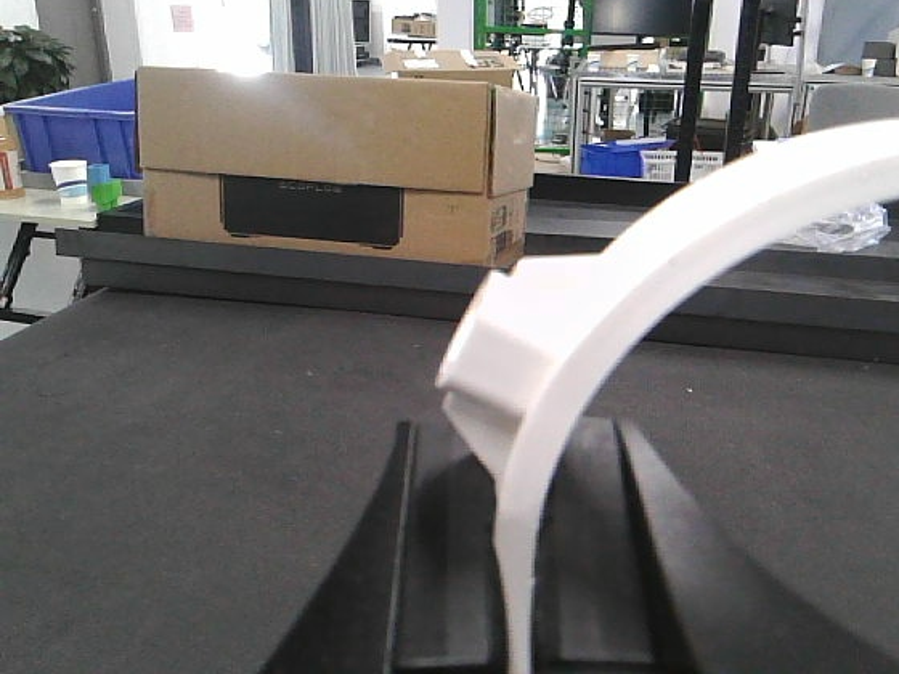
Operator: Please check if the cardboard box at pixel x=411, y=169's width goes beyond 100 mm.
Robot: Yes.
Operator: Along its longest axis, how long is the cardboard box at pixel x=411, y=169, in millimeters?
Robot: 491
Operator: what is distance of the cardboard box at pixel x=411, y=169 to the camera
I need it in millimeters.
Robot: 940
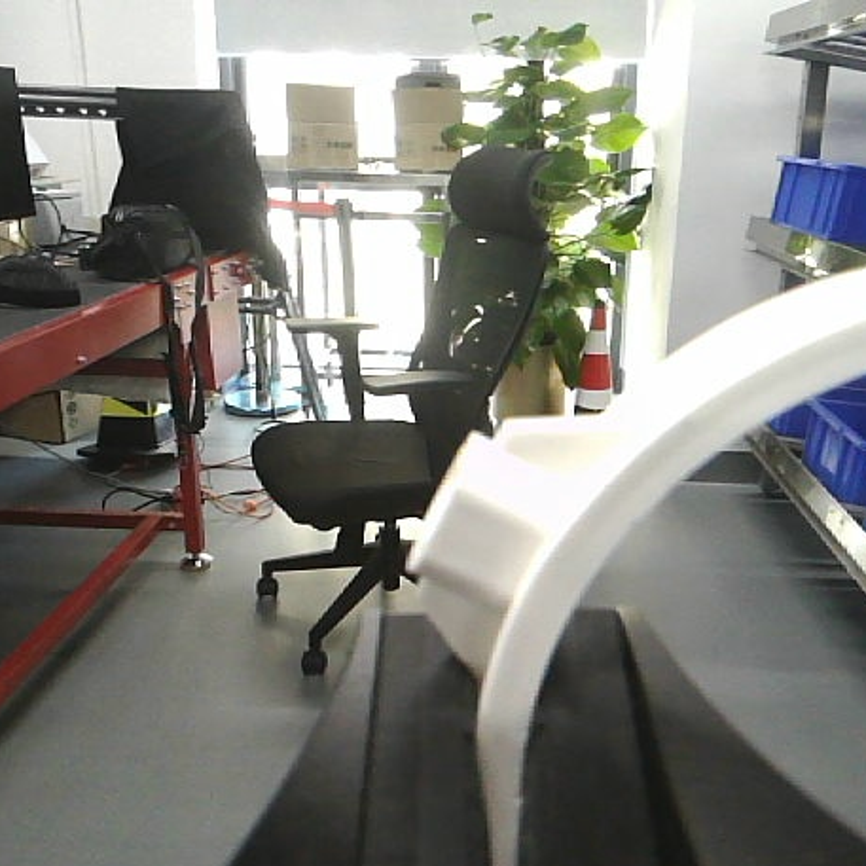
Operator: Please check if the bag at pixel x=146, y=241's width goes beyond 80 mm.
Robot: Yes.
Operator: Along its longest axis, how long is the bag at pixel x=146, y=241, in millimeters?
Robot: 254
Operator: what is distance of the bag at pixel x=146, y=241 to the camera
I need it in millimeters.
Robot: 2187
